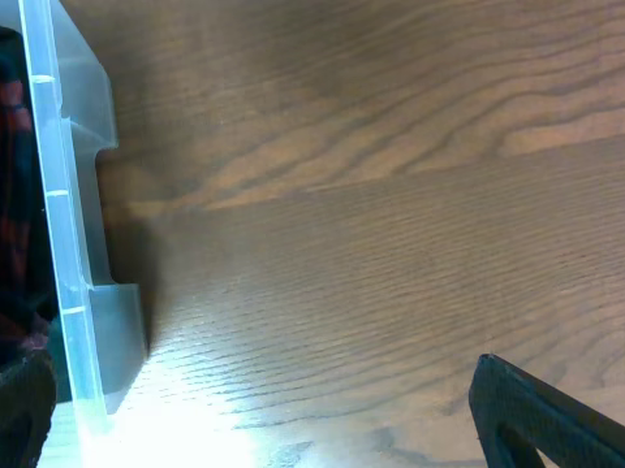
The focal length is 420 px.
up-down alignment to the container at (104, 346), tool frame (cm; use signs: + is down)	6
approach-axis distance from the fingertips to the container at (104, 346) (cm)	9
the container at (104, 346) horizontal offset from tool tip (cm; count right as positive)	-8
